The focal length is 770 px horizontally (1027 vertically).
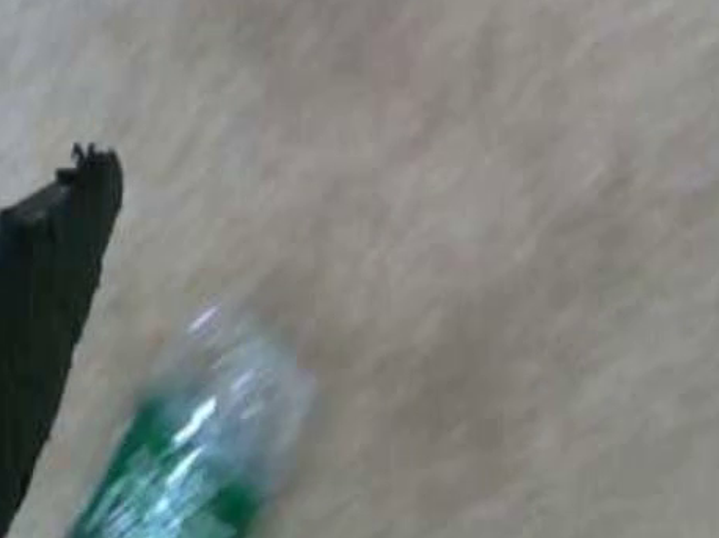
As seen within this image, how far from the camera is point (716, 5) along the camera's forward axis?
0.339m

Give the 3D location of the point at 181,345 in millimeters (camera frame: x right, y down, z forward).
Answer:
(-77, 24, 334)

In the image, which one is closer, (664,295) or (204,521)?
(204,521)

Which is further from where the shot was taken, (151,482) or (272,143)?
(272,143)

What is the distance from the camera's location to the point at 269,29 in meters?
0.347

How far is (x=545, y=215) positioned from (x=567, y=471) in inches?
3.20

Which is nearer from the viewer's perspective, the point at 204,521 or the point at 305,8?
the point at 204,521

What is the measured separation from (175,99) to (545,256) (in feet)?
0.569

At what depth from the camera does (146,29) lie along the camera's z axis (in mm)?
349

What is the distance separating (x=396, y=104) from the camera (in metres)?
0.341

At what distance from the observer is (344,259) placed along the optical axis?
335 mm

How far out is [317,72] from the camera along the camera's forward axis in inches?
13.55

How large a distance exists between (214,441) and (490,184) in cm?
14.4

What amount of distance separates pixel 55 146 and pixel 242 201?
88 millimetres

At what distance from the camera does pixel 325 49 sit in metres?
0.345

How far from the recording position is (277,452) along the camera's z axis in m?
0.328

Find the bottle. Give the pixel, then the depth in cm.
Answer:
(167,526), 26.7 cm

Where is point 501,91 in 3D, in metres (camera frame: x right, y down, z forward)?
(0.064, -0.060, 0.340)
